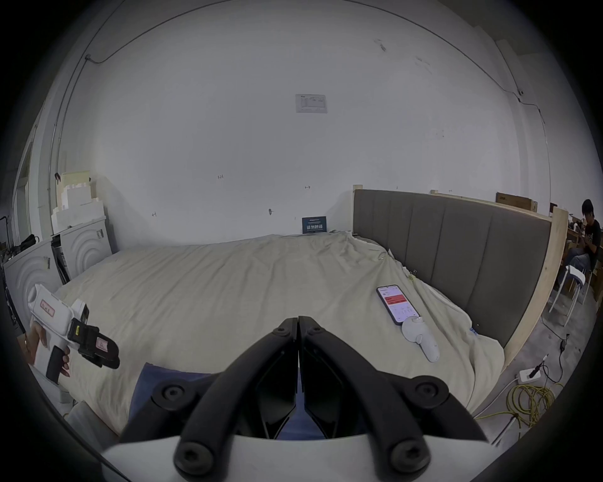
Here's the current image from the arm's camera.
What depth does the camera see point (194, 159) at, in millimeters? I'd estimate 1054 millimeters.
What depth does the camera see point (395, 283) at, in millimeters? I'd estimate 540 millimeters.
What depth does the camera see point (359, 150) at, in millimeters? I'd estimate 1175 millimeters.
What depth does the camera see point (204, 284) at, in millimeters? I'd estimate 610 millimeters.
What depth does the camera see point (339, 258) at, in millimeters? I'd estimate 777 millimeters.
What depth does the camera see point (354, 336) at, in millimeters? I'd estimate 370 millimeters.
